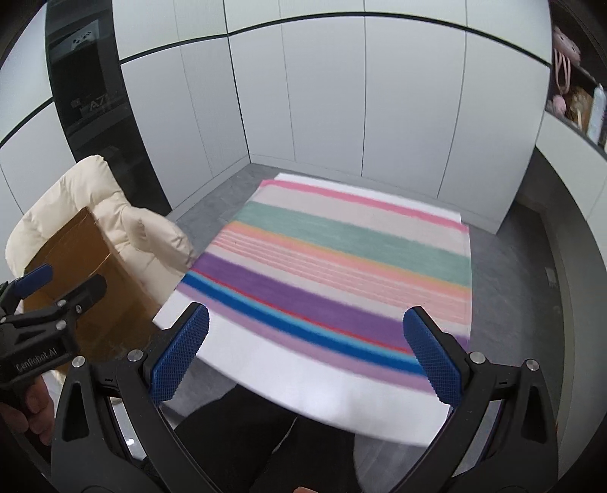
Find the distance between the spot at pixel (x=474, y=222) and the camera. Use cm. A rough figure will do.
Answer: 110 cm
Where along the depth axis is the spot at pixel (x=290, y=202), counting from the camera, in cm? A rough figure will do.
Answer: 59 cm
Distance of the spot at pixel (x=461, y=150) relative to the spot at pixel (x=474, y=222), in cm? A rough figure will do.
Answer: 45 cm
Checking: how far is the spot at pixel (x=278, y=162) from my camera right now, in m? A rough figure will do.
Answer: 1.61 m
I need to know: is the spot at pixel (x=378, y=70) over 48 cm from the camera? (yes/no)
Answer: yes
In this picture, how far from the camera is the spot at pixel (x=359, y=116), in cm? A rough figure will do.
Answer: 109 cm
